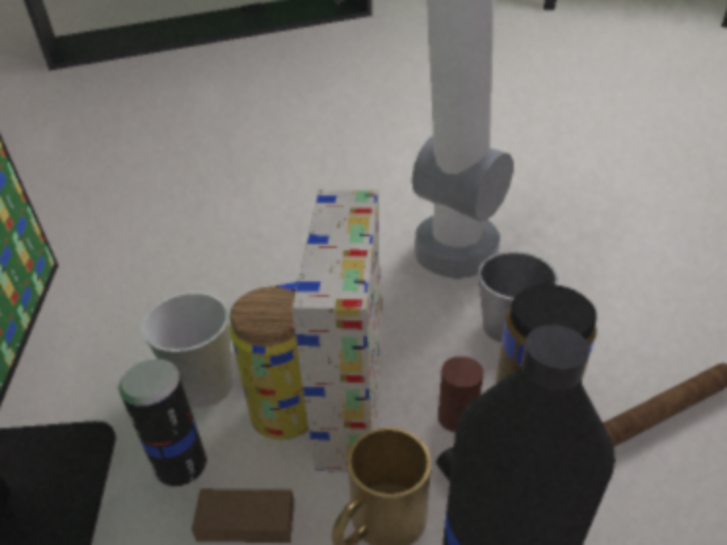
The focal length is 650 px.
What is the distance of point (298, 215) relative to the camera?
0.976m

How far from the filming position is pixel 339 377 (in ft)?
1.754

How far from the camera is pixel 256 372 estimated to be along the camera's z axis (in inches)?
23.03

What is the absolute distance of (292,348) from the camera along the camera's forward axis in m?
0.575

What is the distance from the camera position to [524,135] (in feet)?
3.743

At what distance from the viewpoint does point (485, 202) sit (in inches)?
31.03

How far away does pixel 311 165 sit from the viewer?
1.092 m

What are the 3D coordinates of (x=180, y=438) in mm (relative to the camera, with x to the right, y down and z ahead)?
(-167, 153, 571)

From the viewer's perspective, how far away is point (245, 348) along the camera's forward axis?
1.877 feet

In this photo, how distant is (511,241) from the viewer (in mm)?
909
